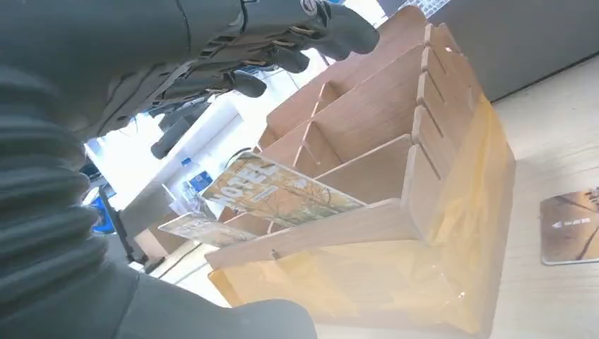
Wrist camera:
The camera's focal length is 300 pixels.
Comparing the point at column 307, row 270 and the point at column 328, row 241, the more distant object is the point at column 307, row 270.
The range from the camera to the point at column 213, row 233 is 20.5 centimeters.
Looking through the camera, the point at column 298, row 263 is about 17.5 centimeters away.
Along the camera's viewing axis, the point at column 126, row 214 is 121.9 centimeters out.
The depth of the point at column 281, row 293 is 20.6 centimeters.
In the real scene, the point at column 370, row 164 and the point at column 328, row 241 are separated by 4.6 centimeters, point to point.
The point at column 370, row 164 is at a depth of 16.1 centimeters.
